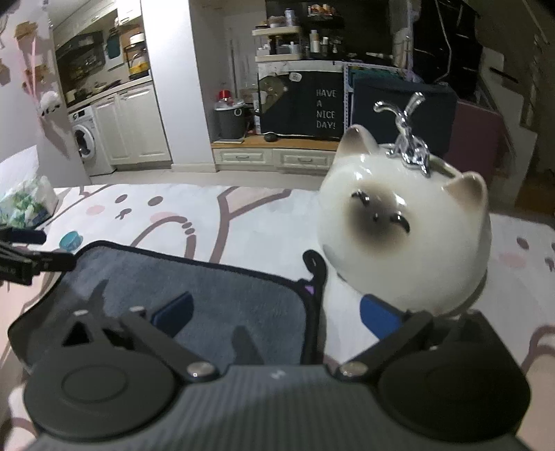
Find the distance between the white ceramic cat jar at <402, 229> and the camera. 15.7 cm.
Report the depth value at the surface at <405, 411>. 3.8 cm.
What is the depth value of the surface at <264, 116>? 180.8 cm.
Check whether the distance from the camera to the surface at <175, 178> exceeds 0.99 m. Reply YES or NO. YES.
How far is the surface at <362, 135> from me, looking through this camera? 19.4 cm.
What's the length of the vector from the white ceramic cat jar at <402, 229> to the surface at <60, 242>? 43.5 cm.
